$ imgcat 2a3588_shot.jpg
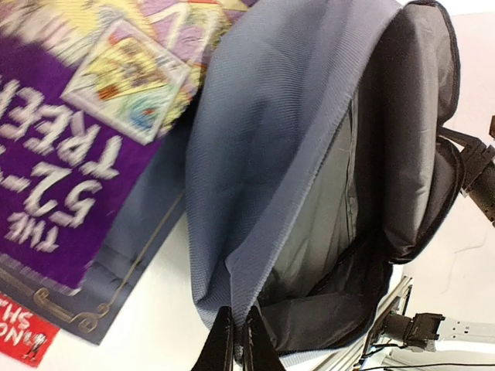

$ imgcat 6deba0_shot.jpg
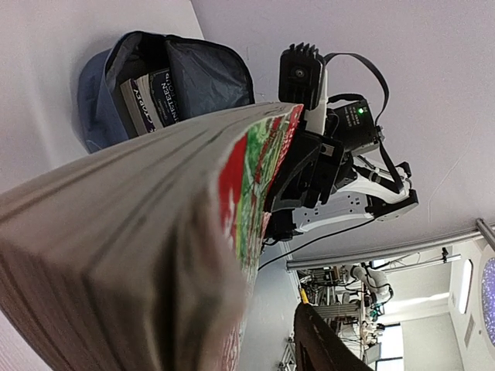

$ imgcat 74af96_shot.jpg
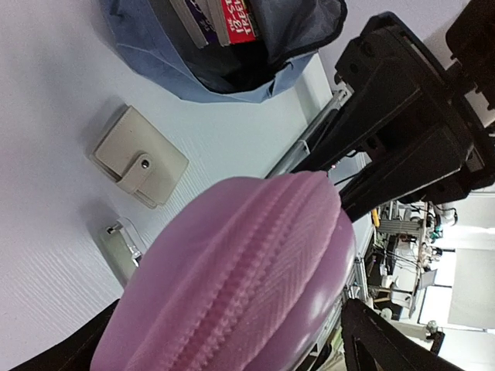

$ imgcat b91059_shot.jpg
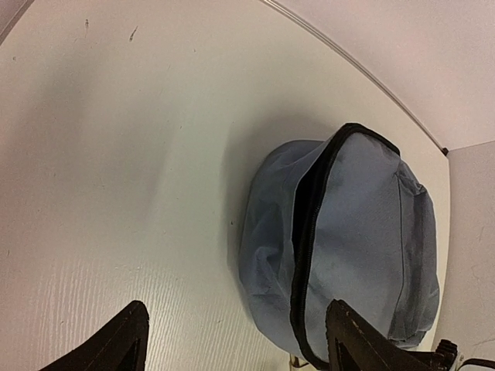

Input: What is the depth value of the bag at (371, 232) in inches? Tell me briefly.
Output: Estimated at 10.1 inches.
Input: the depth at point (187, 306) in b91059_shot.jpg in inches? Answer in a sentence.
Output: I'd estimate 10.3 inches.
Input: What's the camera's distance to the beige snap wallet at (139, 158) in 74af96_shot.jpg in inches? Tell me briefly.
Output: About 10.9 inches from the camera.
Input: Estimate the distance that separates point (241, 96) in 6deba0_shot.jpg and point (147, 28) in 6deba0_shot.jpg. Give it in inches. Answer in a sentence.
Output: They're about 11.3 inches apart.
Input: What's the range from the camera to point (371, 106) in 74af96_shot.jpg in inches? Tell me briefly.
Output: Around 3.7 inches.
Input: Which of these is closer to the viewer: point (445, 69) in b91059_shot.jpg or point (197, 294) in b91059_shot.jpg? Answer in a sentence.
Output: Point (197, 294) in b91059_shot.jpg is nearer.
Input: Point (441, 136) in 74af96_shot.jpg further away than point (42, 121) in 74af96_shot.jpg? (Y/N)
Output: N.
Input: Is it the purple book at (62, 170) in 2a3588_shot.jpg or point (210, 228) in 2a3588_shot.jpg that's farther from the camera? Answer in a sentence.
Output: I think point (210, 228) in 2a3588_shot.jpg.
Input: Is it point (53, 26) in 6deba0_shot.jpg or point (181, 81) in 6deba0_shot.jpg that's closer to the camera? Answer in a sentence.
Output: The nearer one is point (53, 26) in 6deba0_shot.jpg.
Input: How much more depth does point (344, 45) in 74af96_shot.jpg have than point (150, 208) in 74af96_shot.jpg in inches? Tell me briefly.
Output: Just about 12.2 inches.
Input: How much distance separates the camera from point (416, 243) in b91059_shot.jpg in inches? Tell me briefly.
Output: Somewhere near 11.5 inches.
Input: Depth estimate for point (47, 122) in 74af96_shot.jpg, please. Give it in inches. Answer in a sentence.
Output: It's about 8.5 inches away.
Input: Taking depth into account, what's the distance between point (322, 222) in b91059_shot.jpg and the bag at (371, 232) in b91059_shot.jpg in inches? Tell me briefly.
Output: Best guess: 3.2 inches.
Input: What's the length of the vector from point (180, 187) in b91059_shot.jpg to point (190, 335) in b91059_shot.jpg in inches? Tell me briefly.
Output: About 6.6 inches apart.
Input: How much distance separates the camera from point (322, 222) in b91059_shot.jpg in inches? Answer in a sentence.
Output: It's about 8.6 inches away.
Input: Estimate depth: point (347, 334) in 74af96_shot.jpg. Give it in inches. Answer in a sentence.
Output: It's 3.4 inches away.
